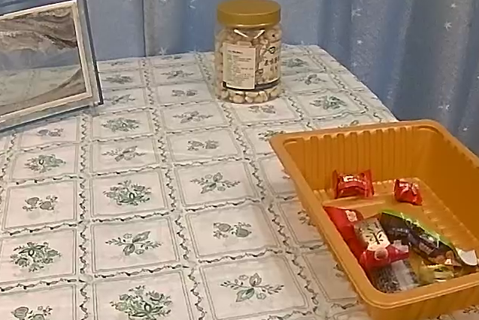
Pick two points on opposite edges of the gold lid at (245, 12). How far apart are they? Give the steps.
True span ≈ 9.1 cm
Opposite edges: (216, 12), (280, 12)
Apparent span = 280 - 216 = 64 px
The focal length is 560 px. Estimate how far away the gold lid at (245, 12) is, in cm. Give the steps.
Distance from the camera = focal length · true span / apparent span = 560 · 9.1 / 64 = 79.6 cm
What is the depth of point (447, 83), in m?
1.180
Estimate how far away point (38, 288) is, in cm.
47.7
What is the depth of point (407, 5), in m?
1.149
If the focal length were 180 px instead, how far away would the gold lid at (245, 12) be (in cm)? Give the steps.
Distance from the camera = focal length · true span / apparent span = 180 · 9.1 / 64 = 25.6 cm
